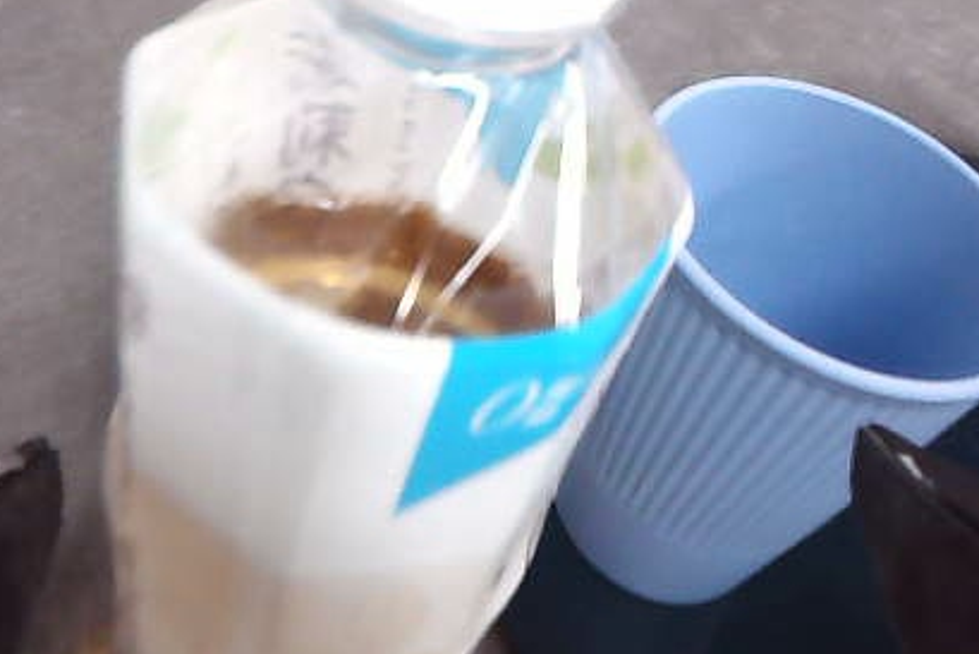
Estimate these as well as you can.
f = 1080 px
Q1. If the true camera distance of the bottle located at x=408, y=212 were mistakenly recorded as the distance of the cup, would the recorded value for the cup be too low or too high?
A1. too low

Q2. Relative to the cup, is the camera's pointing error a rightward one?
A2. no

Q3. Cutting a taut straight cable from the camera to each object, which object, the cup or the bottle located at x=408, y=212, gets the longer cable?
A3. the cup

Q4. Should the operator aim the camera further right or left to frame the cup in the middle?
A4. right

